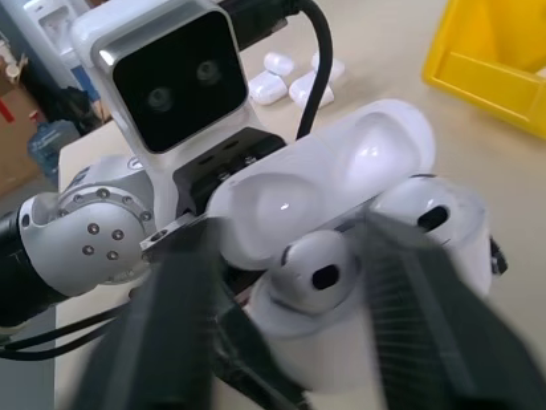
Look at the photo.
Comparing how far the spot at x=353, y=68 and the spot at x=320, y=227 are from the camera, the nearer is the spot at x=320, y=227.
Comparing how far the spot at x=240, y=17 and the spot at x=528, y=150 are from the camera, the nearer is the spot at x=240, y=17.
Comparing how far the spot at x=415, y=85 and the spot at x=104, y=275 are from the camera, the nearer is the spot at x=104, y=275.
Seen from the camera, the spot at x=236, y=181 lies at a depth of 115 mm.
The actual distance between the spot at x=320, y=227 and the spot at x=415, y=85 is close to 333 mm.
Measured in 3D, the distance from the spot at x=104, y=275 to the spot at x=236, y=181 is 173 mm.
